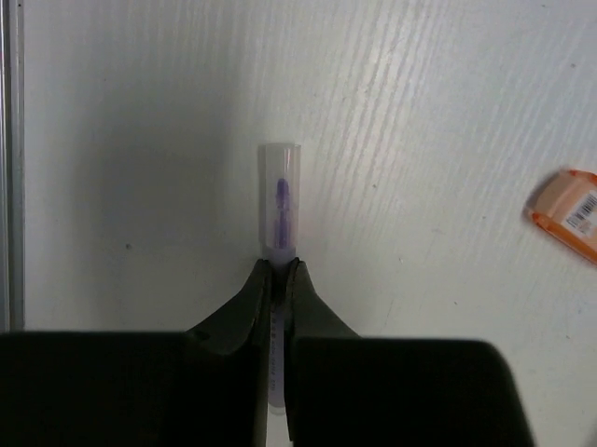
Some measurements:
1. please estimate depth for the point at x=305, y=262
Reply in plain English.
Its depth is about 15.3 centimeters.
2. What's the distance to the point at x=250, y=54 from the camera position? Reply in plain English.
I'd say 12.8 centimeters.
3. What's the depth to the point at x=244, y=77? Reply in plain English.
About 13.1 centimeters from the camera.
4. Would you say the point at x=87, y=157 sits under 30 centimeters away from the camera? Write 1 for yes and 0 for no.
1
5. Please tell me the depth of the point at x=313, y=55 as seen from the camera. Reply in plain English.
It's 13.0 centimeters away.
